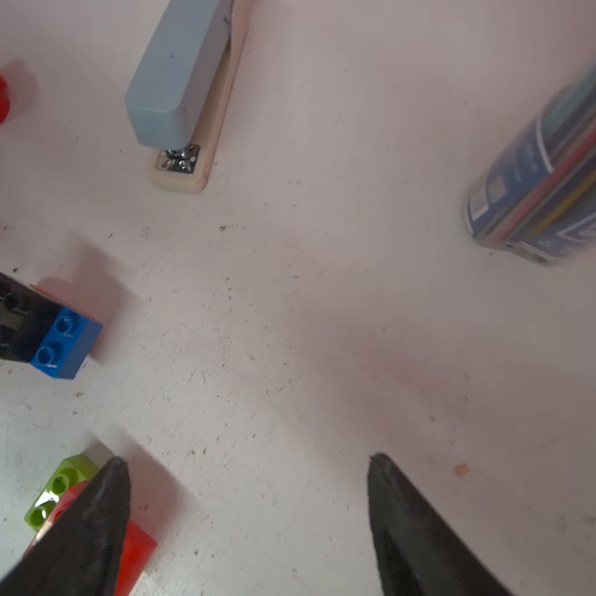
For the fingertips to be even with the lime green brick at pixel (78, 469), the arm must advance 6.6 cm.
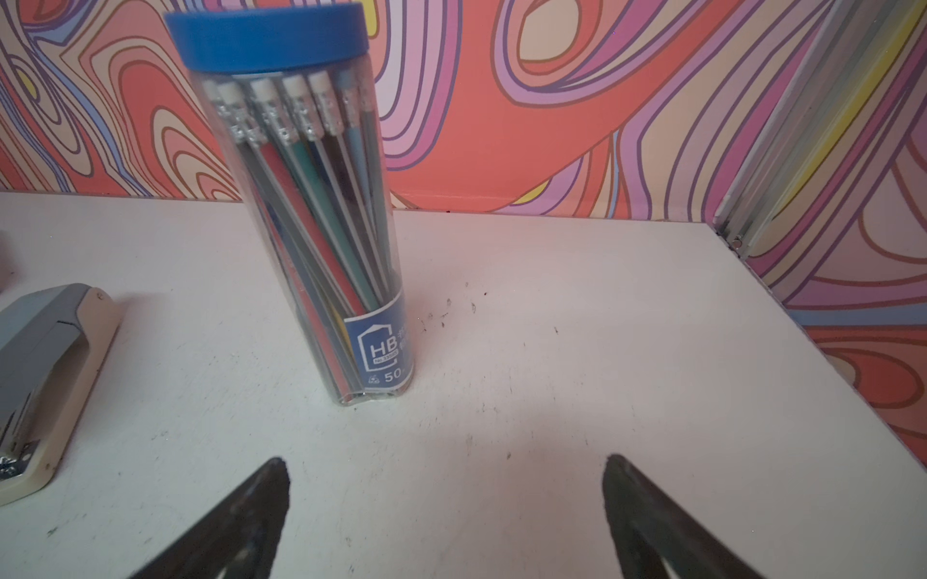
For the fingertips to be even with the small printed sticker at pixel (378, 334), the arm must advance 10.0 cm.
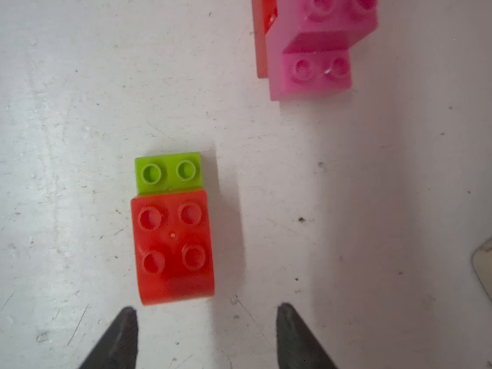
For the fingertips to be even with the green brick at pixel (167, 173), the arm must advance 5.9 cm.
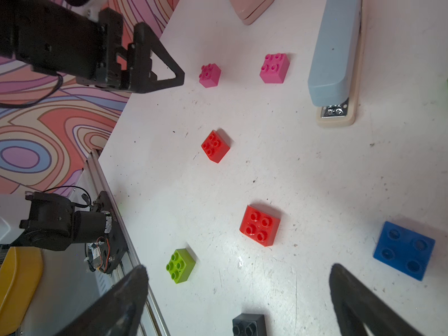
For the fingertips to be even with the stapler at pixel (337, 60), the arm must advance 13.6 cm.
